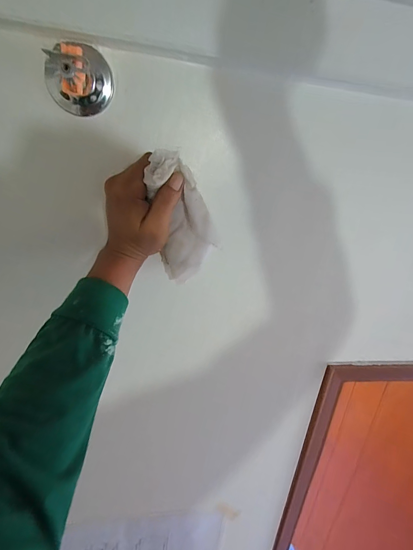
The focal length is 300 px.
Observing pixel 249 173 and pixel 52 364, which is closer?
pixel 52 364

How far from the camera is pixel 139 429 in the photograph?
56.0 centimetres

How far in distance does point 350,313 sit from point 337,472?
5.575 ft

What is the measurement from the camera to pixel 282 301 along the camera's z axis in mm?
499

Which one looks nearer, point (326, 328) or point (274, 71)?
point (274, 71)

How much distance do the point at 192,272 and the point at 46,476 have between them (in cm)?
24.0

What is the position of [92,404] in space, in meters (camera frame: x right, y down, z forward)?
(-0.115, 0.131, 0.306)

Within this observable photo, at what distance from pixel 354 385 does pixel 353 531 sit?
809 millimetres

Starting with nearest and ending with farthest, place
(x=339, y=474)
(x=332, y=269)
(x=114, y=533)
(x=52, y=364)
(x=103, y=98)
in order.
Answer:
(x=52, y=364), (x=103, y=98), (x=332, y=269), (x=114, y=533), (x=339, y=474)

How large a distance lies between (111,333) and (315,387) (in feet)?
1.341

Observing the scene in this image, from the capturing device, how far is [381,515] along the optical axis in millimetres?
1476

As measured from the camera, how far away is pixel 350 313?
510 mm

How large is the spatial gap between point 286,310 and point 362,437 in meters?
1.462

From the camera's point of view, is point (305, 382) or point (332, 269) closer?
point (332, 269)

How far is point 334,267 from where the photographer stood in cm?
48.4

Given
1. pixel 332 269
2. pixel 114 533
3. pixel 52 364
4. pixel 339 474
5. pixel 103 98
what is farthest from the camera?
pixel 339 474

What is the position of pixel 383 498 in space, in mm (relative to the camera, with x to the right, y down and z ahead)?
(852, 1079, 1468)

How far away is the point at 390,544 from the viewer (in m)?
1.438

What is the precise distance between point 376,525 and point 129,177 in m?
2.025

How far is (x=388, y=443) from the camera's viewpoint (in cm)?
141.9

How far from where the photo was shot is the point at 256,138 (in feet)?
1.281

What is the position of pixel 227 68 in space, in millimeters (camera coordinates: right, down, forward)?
(24, -235, 341)

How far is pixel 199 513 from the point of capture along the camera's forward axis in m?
0.650
